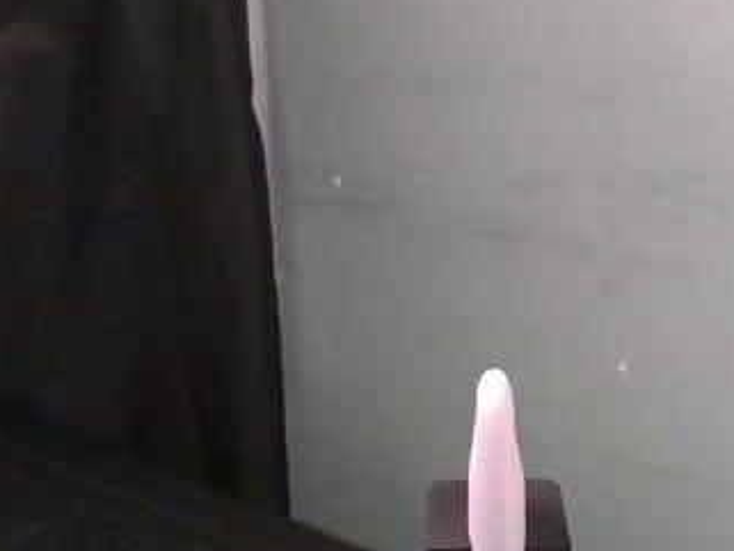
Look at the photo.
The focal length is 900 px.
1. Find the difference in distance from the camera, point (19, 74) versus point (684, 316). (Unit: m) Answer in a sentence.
The gap is 0.131 m.
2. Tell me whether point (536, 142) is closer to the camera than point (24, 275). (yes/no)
yes
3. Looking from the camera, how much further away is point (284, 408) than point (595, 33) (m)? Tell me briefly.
About 0.318 m further away.
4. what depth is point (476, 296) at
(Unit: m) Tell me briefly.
About 0.877 m from the camera.
